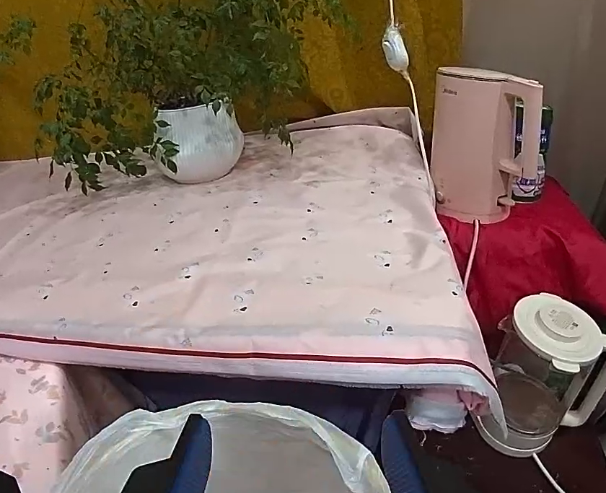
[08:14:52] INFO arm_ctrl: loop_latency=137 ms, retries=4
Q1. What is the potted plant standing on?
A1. A pale pink patterned cloth

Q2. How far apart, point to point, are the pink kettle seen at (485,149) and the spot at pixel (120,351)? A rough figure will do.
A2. 23 inches

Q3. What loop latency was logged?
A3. The logged loop latency was 137 ms.

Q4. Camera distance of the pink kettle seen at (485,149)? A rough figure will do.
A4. 25 inches

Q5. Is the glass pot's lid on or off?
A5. The white lid is on the glass pot.

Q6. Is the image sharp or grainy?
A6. The image is somewhat soft and grainy, though the main objects are still clear.

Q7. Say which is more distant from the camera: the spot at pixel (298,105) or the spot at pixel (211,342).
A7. the spot at pixel (298,105)

